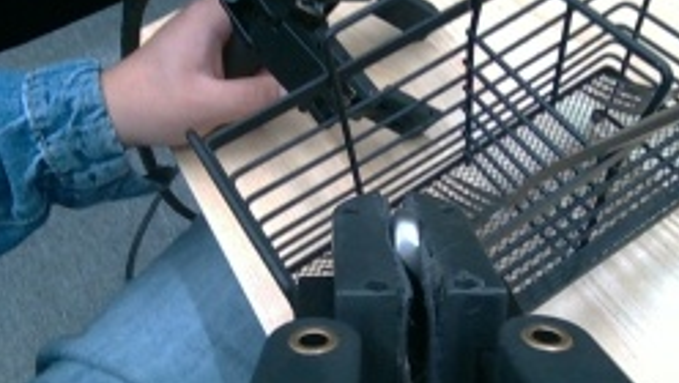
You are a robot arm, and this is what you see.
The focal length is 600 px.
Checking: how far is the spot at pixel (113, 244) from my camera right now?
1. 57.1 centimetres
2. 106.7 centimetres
2
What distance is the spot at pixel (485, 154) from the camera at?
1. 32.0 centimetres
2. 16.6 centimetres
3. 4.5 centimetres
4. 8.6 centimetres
1
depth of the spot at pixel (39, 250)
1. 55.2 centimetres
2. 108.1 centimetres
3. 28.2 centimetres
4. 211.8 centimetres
2
